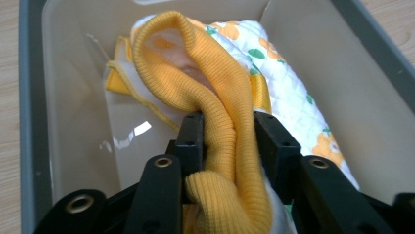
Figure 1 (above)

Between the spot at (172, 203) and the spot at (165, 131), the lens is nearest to the spot at (172, 203).
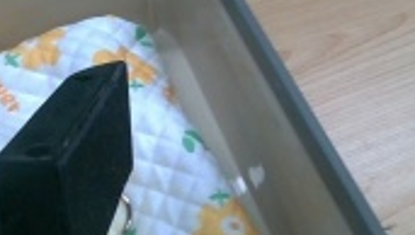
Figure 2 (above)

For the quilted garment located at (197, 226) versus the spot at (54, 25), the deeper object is the spot at (54, 25).
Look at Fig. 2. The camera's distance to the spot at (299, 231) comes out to 21 centimetres.
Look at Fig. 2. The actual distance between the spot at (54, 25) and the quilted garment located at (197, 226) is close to 14 centimetres.
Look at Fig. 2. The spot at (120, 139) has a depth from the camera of 10 centimetres.
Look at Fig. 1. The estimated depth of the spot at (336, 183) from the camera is 6 centimetres.
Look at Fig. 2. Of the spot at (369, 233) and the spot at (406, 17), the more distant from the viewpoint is the spot at (406, 17).
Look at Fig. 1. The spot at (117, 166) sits 17 centimetres from the camera.
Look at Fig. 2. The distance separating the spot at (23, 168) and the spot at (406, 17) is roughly 30 centimetres.
